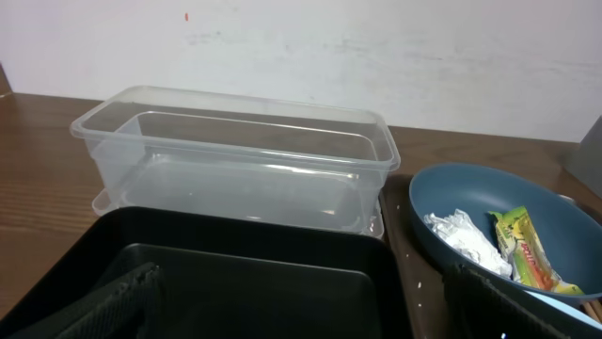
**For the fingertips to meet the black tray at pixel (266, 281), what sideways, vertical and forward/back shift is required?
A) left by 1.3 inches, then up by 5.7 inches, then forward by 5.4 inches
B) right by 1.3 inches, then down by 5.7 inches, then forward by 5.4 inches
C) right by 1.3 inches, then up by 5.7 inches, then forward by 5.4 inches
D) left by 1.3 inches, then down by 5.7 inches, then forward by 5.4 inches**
D) left by 1.3 inches, then down by 5.7 inches, then forward by 5.4 inches

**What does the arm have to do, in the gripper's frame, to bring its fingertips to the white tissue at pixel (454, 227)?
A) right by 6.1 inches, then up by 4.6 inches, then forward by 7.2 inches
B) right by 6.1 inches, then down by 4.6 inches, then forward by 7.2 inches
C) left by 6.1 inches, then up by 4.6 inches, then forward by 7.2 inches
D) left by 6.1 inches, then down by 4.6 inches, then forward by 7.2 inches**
B) right by 6.1 inches, then down by 4.6 inches, then forward by 7.2 inches

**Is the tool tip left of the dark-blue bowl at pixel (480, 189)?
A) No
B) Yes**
B) Yes

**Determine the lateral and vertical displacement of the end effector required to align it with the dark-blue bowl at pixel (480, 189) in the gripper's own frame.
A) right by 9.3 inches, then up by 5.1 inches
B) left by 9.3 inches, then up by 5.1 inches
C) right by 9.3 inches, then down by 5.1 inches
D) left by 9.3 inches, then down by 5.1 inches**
C) right by 9.3 inches, then down by 5.1 inches

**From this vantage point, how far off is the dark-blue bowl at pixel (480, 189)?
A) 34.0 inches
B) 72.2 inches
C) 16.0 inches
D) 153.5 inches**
C) 16.0 inches

